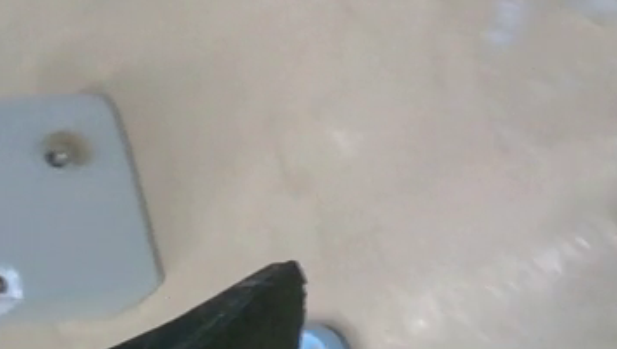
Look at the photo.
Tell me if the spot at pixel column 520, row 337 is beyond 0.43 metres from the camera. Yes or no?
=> no
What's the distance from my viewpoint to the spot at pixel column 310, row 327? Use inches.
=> 13
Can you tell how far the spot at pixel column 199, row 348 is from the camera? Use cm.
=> 10
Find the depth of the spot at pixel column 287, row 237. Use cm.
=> 34
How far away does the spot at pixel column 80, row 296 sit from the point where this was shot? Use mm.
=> 385
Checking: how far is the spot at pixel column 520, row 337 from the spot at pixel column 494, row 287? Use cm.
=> 2
